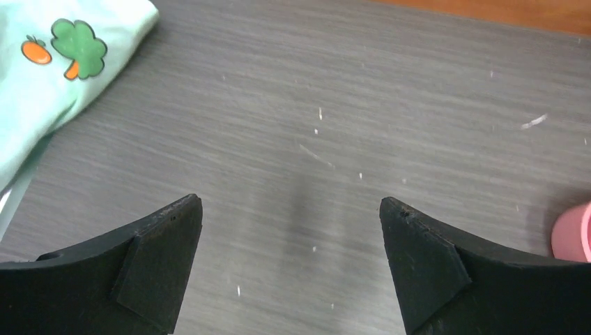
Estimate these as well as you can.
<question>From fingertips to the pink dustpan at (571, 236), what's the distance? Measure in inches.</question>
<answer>8.7</answer>
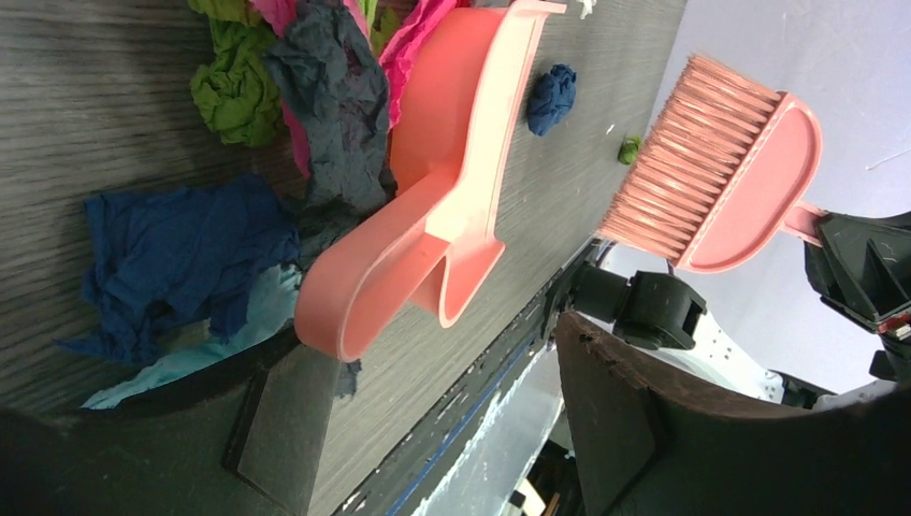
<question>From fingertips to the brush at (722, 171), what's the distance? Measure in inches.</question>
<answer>8.9</answer>
